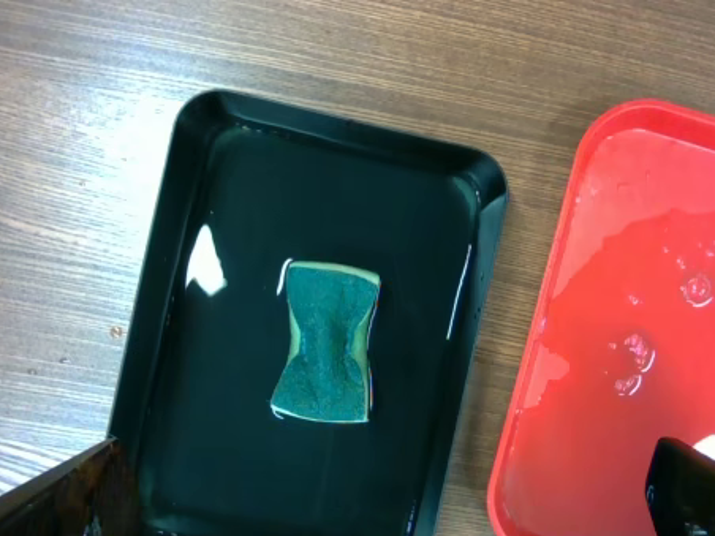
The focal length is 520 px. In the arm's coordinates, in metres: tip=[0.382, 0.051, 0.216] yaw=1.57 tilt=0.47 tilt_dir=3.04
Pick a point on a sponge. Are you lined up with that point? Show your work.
Sponge: pixel (326, 343)
Spot straight below the gripper: (372, 343)
Offset right in the image: about -0.026 m
Offset up in the image: about 0.003 m
Image right, in the arm's axes = (cos(yaw), sin(yaw)) = (cos(1.57), sin(1.57)) = (0.001, 1.000)
Image up, in the arm's axes = (-sin(yaw), cos(yaw)) = (-1.000, 0.001)
Move = offset right * image right + offset up * image up = -0.026 * (0.001, 1.000) + 0.003 * (-1.000, 0.001) = (-0.003, -0.026) m
Target = tip + move = (0.382, 0.051) + (-0.003, -0.026) = (0.379, 0.025) m
Distance to move = sqrt((-0.003)^2 + (-0.026)^2) = 0.026 m
Lined up (within 0.02 m)? 0.026 >= 0.02, so no
